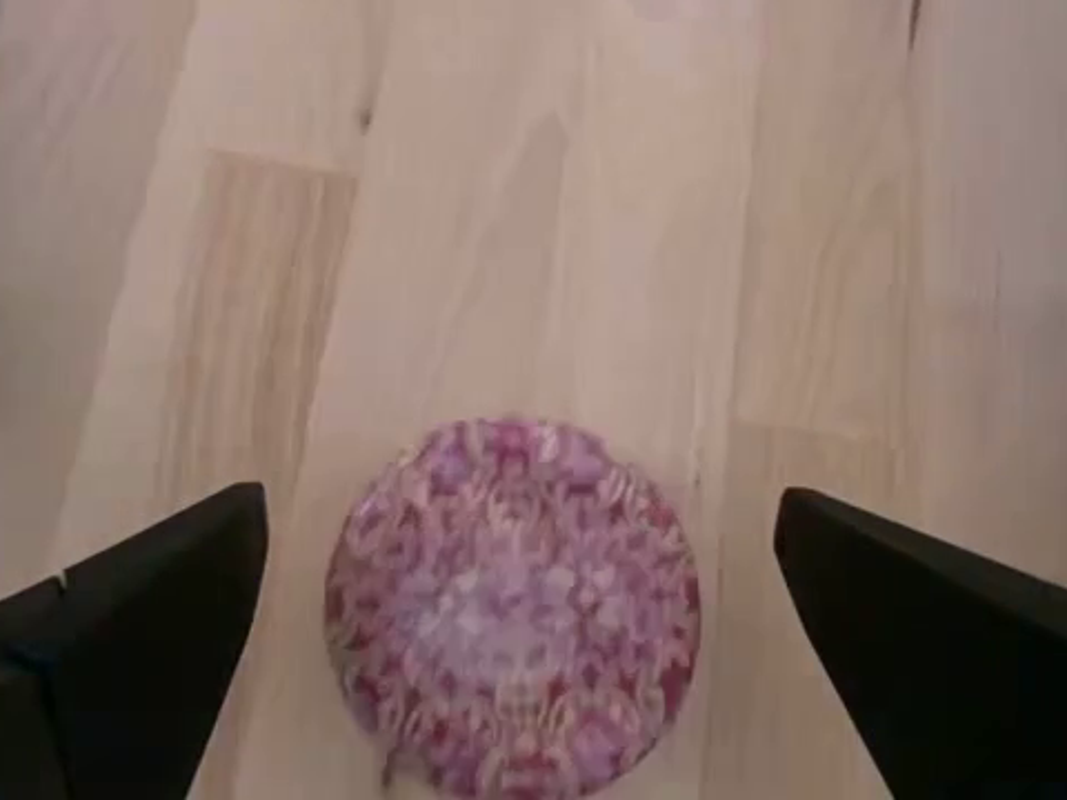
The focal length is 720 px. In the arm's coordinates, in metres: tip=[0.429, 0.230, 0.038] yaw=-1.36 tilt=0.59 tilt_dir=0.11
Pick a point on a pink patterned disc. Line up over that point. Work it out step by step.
Pink patterned disc: pixel (514, 592)
Where the gripper would land: (526, 524)
Gap right in the picture ~ -0.002 m
Gap up in the picture ~ -0.011 m
Picture right, in the arm's axes = (cos(yaw), sin(yaw)) = (cos(-1.36), sin(-1.36)) = (0.209, -0.978)
Picture up, in the arm's axes = (-sin(yaw), cos(yaw)) = (0.978, 0.209)
Move = gap right * picture right + gap up * picture up = -0.002 * (0.209, -0.978) + (-0.011) * (0.978, 0.209) = (-0.011, 0.000) m
Goal = tip + move = (0.429, 0.230) + (-0.011, 0.000) = (0.418, 0.230) m
Length of the move = sqrt((-0.011)**2 + 0.000**2) = 0.011 m
Lined up before moving (within 0.02 m)? 0.011 < 0.02, so yes
